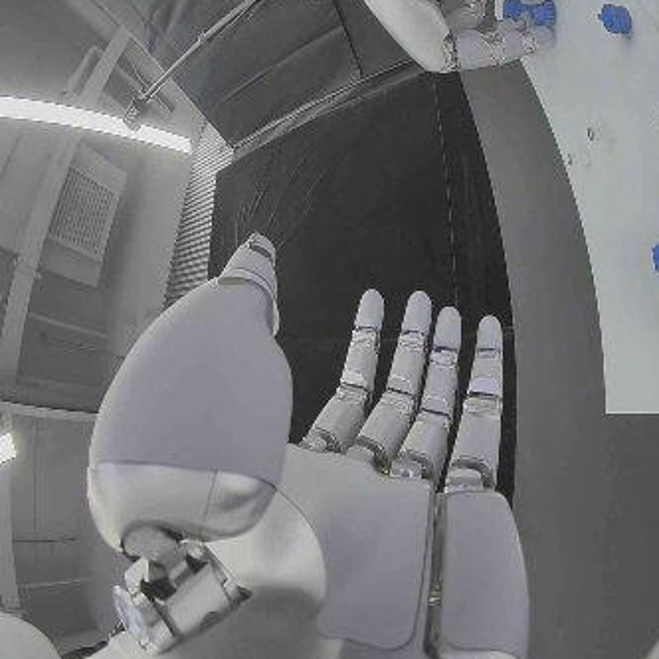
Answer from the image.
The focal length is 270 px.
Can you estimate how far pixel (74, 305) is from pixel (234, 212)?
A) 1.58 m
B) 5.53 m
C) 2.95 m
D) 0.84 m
A

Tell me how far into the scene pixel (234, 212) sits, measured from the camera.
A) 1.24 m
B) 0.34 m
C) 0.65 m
A

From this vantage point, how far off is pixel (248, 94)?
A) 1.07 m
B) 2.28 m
A

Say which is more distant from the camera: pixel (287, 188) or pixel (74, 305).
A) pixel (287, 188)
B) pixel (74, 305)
B

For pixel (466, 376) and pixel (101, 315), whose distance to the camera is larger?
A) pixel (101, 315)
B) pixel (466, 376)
A

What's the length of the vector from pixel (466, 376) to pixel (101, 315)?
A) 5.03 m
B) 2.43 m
B

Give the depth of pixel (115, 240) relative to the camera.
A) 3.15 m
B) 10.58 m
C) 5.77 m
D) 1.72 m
D

